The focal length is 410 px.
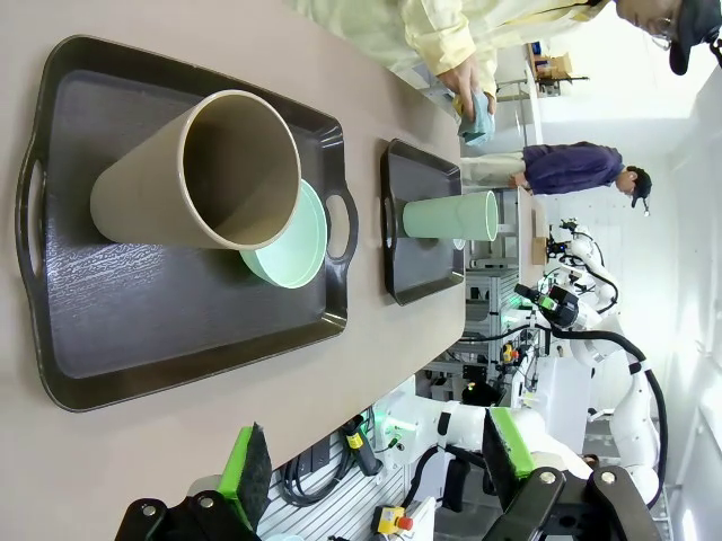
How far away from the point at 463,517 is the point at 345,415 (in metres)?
3.828

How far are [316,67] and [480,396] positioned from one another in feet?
9.588

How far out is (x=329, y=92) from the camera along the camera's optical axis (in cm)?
54.2

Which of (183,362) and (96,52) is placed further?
(183,362)

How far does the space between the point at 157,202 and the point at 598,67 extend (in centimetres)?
509.6

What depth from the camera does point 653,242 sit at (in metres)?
3.771

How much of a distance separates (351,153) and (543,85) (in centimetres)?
441.8

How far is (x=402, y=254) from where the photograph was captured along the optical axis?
29.09 inches

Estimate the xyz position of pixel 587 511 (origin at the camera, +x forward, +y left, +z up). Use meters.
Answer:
(0.079, -0.057, -0.058)

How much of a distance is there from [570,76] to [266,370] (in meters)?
4.571

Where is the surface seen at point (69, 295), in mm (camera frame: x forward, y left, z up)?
(256, 221, -14)

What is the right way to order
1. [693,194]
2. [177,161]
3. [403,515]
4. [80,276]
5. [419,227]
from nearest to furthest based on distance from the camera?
[177,161] → [80,276] → [419,227] → [403,515] → [693,194]

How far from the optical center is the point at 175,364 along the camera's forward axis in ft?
1.108

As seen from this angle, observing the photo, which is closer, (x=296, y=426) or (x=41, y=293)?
(x=41, y=293)

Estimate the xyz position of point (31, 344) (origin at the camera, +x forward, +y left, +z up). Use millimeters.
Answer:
(228, 241, -49)

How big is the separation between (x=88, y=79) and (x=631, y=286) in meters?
4.989

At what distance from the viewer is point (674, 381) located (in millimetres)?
3583

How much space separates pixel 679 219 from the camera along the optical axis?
140.23 inches

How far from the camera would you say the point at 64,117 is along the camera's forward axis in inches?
9.47

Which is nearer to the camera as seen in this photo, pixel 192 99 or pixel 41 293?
pixel 41 293

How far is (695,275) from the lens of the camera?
10.849 ft

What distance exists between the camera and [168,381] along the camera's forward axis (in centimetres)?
31.4

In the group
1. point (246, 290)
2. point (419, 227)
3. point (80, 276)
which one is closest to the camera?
point (80, 276)
